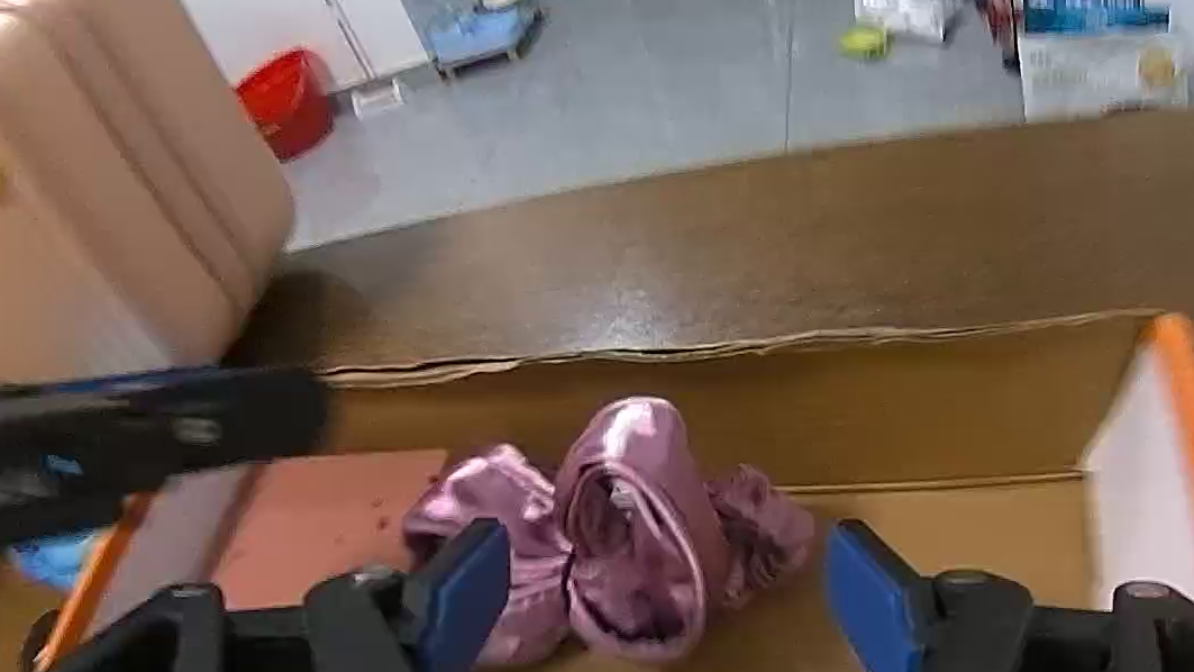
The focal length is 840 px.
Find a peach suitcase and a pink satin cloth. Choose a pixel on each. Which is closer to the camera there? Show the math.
Peach suitcase: pixel (60, 196), depth ≈ 28.7 cm
Pink satin cloth: pixel (627, 551), depth ≈ 20.0 cm
Compare the depths: 20.0 < 28.7
Closer: pink satin cloth
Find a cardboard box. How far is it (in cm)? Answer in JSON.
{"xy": [1058, 454], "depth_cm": 22.1}
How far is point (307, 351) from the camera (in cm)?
39.3
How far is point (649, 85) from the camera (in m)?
2.12
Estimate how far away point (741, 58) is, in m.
2.08
